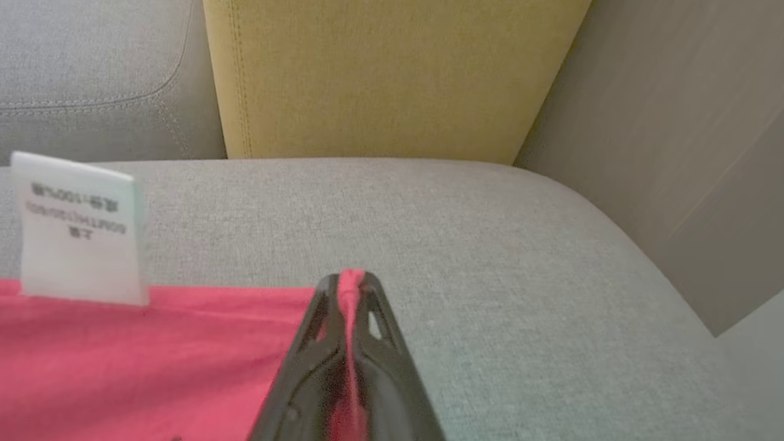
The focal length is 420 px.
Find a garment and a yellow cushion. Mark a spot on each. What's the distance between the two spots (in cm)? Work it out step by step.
Garment: pixel (4, 408), depth ≈ 13.6 cm
Yellow cushion: pixel (394, 18), depth ≈ 29.5 cm
Gap across the image ≈ 26.5 cm
Depth gap = 29.5 - 13.6 = 15.9 cm
Distance = √(gap across the image² + depth gap²) = √(26.5² + 15.9²) = 30.9 cm
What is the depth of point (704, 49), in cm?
27.2
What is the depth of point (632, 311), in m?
0.220
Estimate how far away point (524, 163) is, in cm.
46.0
